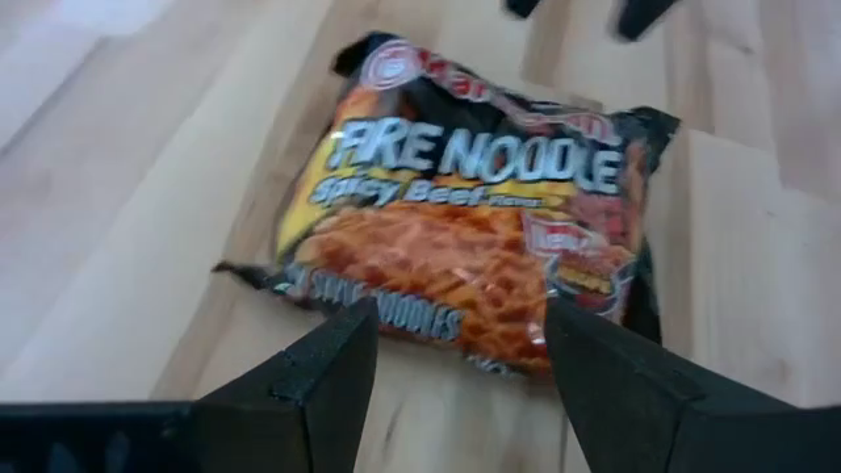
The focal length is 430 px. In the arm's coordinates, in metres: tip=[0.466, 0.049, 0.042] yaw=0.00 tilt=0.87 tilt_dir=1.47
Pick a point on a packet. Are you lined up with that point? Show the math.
Packet: at (463, 216)
Spot straight below the gripper: (455, 329)
Error right in the picture ≈ 0.002 m
Error up in the picture ≈ 0.033 m
Picture right, in the arm's axes = (cos(yaw), sin(yaw)) = (cos(0.00), sin(0.00)) = (1.000, 0.000)
Picture up, in the arm's axes = (-sin(yaw), cos(yaw)) = (0.000, 1.000)
Move = error right · picture right + error up · picture up = 0.002 · (1.000, 0.000) + 0.033 · (0.000, 1.000) = (0.002, 0.033) m
Goal = tip + move = (0.466, 0.049) + (0.002, 0.033) = (0.468, 0.082) m
Distance to move = √(0.002² + 0.033²) = 0.033 m
Lined up (within 0.02 m)? 0.033 ≥ 0.02, so no
